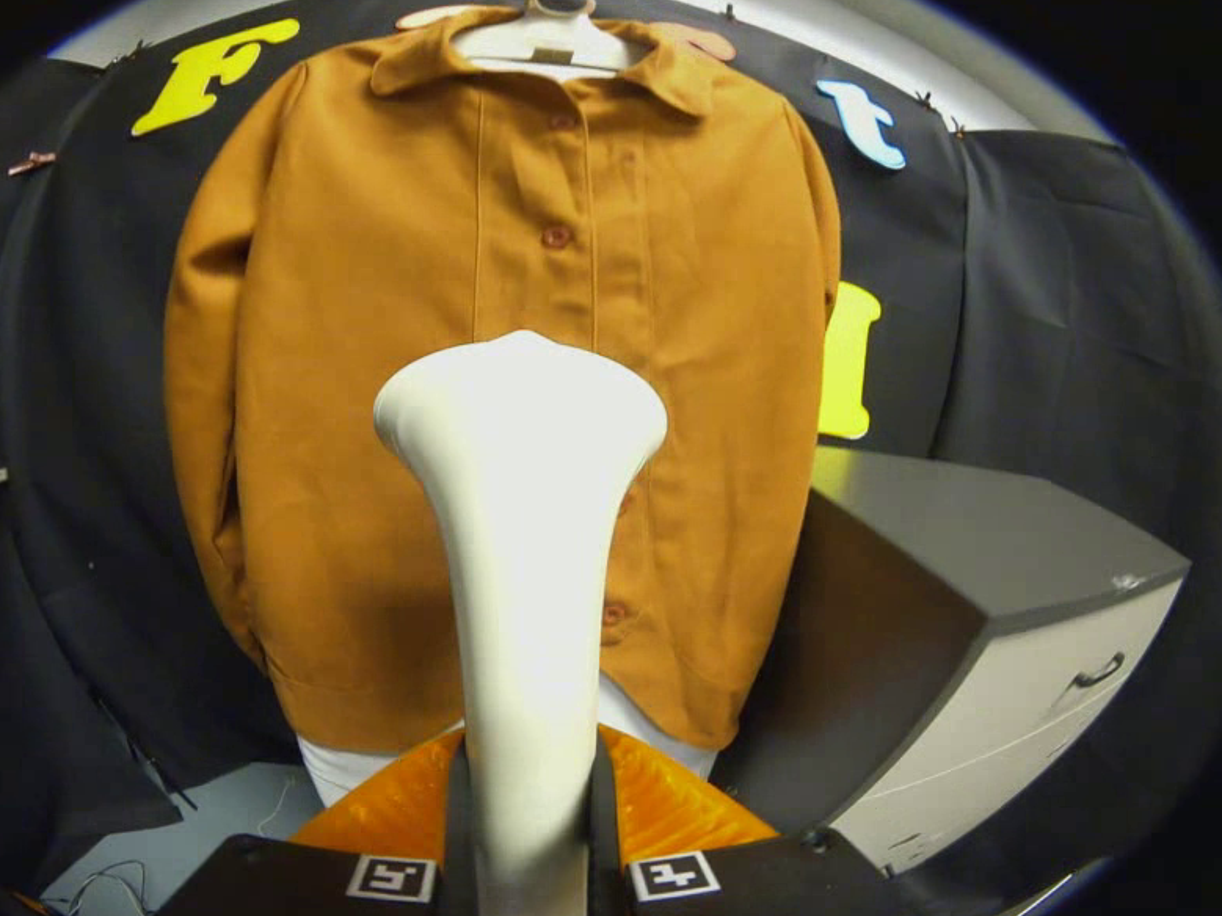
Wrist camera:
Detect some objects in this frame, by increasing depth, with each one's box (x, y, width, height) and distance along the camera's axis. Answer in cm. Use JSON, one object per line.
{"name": "brown button jacket", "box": [163, 6, 678, 747], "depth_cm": 22.6}
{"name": "yellow letter", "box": [819, 282, 63, 157], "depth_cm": 74.8}

